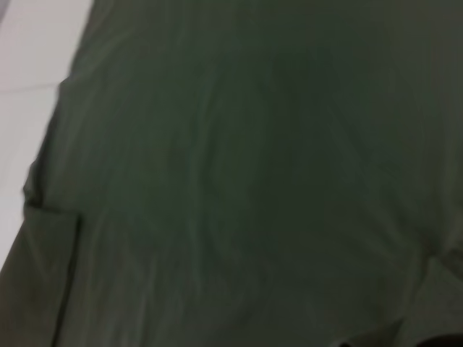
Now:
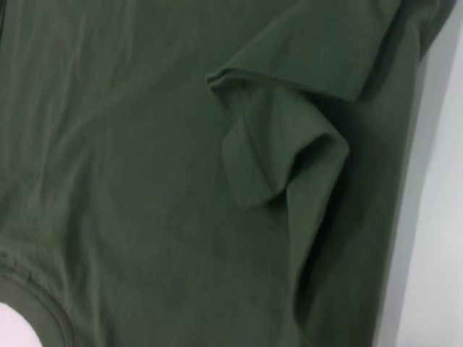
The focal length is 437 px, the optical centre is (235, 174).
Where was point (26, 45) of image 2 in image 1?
[101, 272]
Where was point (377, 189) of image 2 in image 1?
out of view
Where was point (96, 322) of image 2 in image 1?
out of view
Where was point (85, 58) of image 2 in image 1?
[158, 290]
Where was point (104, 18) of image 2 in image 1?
[174, 256]
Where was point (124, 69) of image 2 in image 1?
[194, 304]
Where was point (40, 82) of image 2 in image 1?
[115, 309]
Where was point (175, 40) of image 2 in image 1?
[240, 282]
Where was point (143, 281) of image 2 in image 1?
out of view
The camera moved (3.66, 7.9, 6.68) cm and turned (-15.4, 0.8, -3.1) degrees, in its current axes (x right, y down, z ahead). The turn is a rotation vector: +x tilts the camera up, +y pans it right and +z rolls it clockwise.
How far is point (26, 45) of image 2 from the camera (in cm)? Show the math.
In image 1: (101, 272)
Lens distortion: small
Corrected for the turn = (101, 272) rotated by (15.4, -0.8, 3.1) degrees = (95, 146)
Parallax in y = 146 - 45 = 101 px
Pixels from centre = 146 - 174 = -28 px
Depth = (focal length * move down - pixels from centre * move ahead) / parallax = (437 * 7.9 - (-28) * 6.68) / 101 = (3452.3 - (-187.04)) / 101 = 3639.34 / 101 = 36.0 cm
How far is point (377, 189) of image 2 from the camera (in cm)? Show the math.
In image 1: out of view, so can't triangulate
Depth by eye: about 20.9 cm
